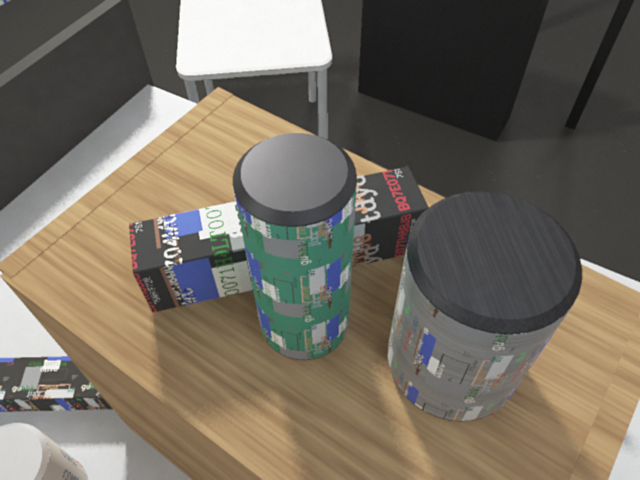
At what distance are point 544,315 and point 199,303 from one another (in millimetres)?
210

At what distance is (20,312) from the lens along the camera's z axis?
0.698m

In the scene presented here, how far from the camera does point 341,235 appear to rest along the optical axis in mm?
247

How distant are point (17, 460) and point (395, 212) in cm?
39.3

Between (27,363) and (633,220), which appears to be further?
(633,220)

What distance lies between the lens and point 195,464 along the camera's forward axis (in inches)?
17.72

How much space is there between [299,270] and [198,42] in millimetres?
1569

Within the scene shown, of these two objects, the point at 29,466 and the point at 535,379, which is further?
the point at 29,466

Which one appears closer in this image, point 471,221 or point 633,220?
point 471,221

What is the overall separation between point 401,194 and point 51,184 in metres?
0.647

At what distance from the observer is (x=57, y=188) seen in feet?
2.685

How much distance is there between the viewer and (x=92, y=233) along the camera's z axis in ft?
1.280

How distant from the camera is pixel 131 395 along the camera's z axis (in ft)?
1.272

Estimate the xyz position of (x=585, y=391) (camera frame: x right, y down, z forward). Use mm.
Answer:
(149, 85, 320)

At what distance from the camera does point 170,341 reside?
1.119 ft

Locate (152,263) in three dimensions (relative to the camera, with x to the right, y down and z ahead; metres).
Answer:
(-0.094, 0.013, 0.320)

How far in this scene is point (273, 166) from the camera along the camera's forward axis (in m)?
0.241
